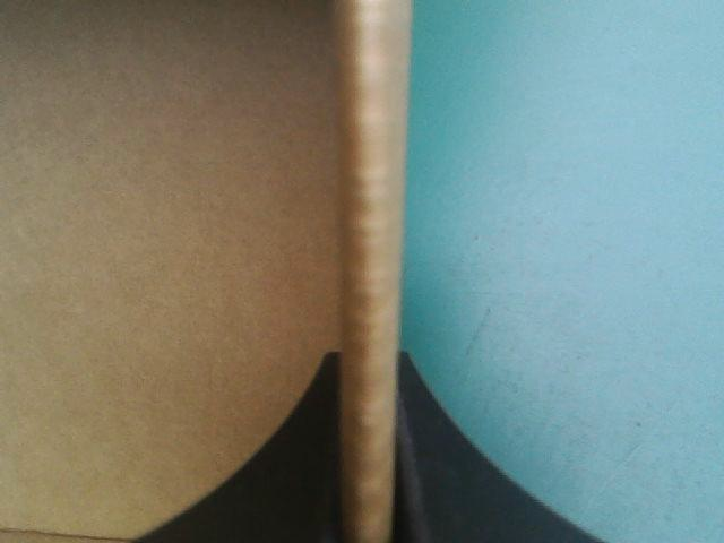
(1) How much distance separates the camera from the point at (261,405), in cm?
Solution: Roughly 17.0 centimetres from the viewpoint.
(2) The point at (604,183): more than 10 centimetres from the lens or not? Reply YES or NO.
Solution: YES
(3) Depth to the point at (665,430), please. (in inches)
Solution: Depth: 9.8 inches.
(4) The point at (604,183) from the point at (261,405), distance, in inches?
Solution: Looks like 8.1 inches.
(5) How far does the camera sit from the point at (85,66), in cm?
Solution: I'd say 14.5 centimetres.
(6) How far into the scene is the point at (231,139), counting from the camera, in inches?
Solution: Looks like 5.9 inches.
